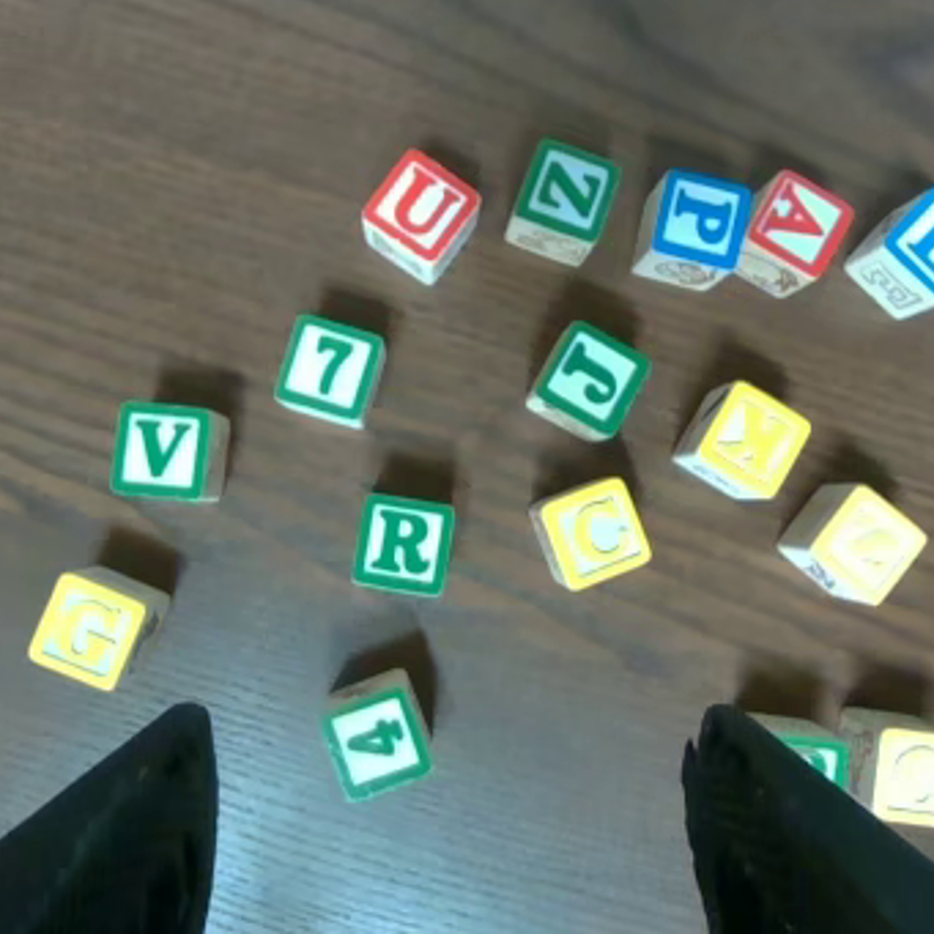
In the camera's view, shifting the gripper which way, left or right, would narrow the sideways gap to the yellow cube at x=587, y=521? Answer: right
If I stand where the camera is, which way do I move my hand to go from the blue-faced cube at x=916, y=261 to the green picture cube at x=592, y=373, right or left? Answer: left
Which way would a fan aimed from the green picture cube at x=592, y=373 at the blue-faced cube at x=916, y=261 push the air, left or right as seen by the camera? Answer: right
